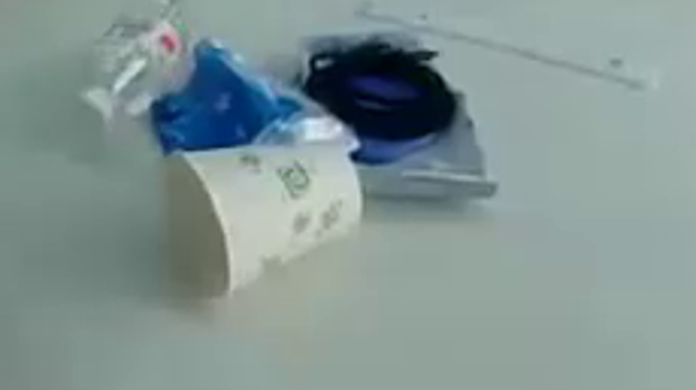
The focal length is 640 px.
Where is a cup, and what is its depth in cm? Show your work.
Location: (252, 210)
Edges: (261, 150), (270, 267)
Size in the image = sqrt((270 - 261)^2 + (267 - 150)^2) = 117 px
True size: about 5.6 cm
Distance from the camera = focal length * true size / size in the image = 640 * 5.6 / 117 = 30.6 cm
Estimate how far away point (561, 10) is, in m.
0.695
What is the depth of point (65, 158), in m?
0.394
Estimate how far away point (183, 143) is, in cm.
40.4
